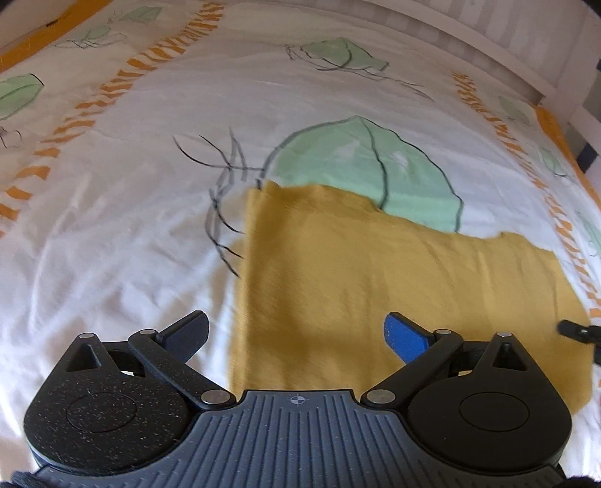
What's the camera's distance to the point at (327, 107), in cm?
approximately 38.3 cm

What's the camera's distance to the point at (86, 167), in cm?
approximately 23.0 cm

What's the camera's distance to the point at (384, 252), in cm?
approximately 24.0 cm

What's the camera's distance to the point at (61, 291), in cm?
approximately 15.8 cm

What's the camera's distance to the point at (447, 59), in cm?
approximately 70.4 cm

